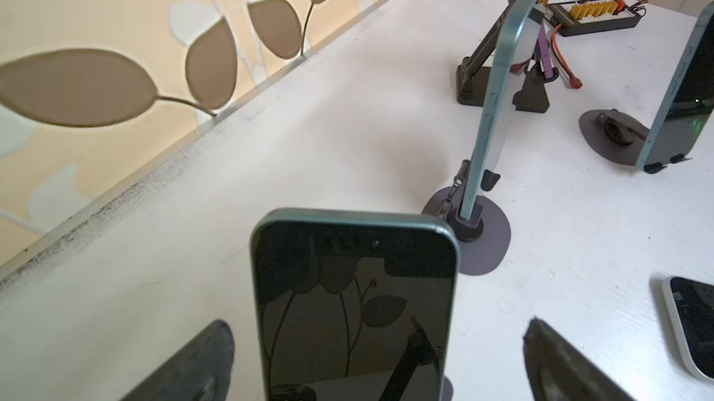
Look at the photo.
<question>Would you be wrong to say the teal-edged phone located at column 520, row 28 is in neither the centre nor the left of the picture?
Options: no | yes</question>
<answer>no</answer>
<question>If the gripper must move away from the teal-edged phone, should it shift right or left in this view?
Options: left | right</question>
<answer>left</answer>
